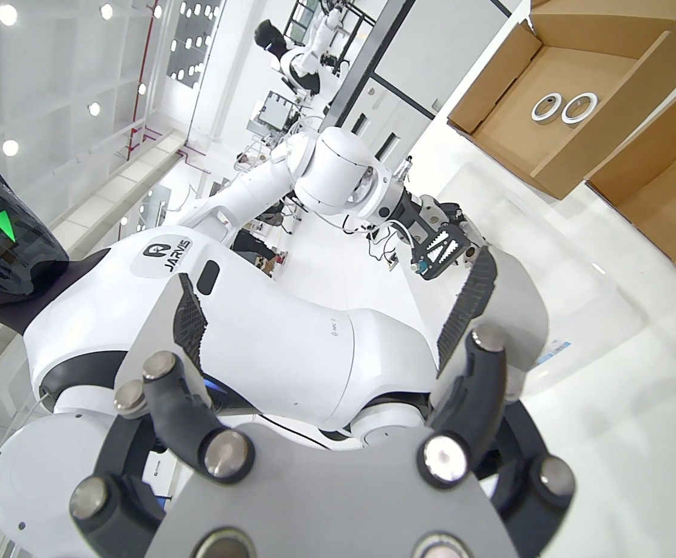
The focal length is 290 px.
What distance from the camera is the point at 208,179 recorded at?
20.385 feet

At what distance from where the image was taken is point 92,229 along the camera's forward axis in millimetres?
4542

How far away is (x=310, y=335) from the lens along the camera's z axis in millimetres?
478

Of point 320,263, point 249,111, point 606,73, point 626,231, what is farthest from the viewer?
point 249,111

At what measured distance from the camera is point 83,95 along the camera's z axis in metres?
4.038

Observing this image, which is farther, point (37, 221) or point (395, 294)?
point (395, 294)

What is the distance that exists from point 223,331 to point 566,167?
0.501 meters

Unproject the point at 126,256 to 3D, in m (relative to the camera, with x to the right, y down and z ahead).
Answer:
(-0.295, -0.030, 0.393)

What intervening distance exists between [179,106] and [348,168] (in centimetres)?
746.3

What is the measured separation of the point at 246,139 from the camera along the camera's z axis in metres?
6.148

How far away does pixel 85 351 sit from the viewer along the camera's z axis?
12.57 inches

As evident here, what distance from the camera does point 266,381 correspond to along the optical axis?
0.427m

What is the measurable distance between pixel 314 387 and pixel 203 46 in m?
7.202

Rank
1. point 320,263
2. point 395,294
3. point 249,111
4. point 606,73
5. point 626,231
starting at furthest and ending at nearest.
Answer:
point 249,111 > point 320,263 > point 395,294 > point 606,73 > point 626,231

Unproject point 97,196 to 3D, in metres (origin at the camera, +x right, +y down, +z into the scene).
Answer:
(-4.266, -1.437, 4.891)

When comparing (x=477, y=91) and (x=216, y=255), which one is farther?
(x=477, y=91)

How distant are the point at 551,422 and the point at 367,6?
23.644ft

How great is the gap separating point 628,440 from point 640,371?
6.4 centimetres

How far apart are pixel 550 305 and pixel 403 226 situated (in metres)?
0.210

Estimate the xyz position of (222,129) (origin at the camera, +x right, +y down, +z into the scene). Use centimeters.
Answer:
(-262.7, -332.0, 618.6)

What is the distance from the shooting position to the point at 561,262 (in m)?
0.357

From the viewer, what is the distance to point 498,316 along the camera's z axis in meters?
0.079
